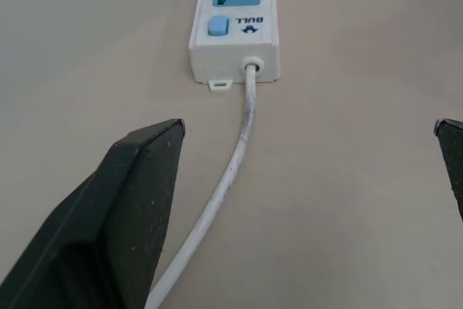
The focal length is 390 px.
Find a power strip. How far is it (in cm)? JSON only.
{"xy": [234, 35], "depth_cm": 24.0}
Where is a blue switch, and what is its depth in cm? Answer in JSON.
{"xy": [218, 22], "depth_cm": 24.3}
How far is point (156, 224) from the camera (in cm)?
8.1
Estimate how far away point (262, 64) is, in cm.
24.8
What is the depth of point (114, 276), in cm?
6.2
